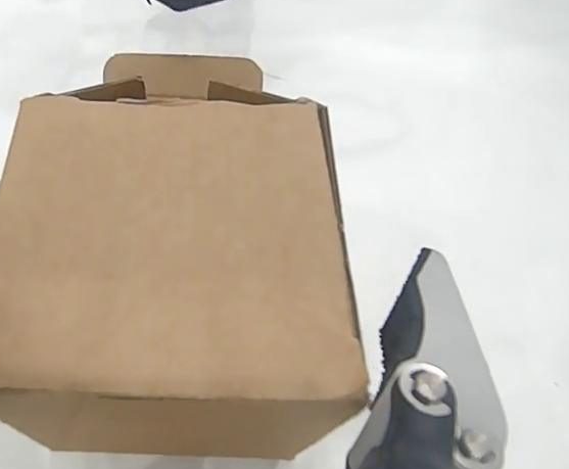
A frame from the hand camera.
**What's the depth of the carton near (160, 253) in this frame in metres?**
0.102 m

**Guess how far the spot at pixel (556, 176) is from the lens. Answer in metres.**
0.249 m

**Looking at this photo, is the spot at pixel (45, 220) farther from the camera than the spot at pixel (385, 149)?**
no

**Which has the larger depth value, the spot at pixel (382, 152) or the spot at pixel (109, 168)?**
the spot at pixel (382, 152)

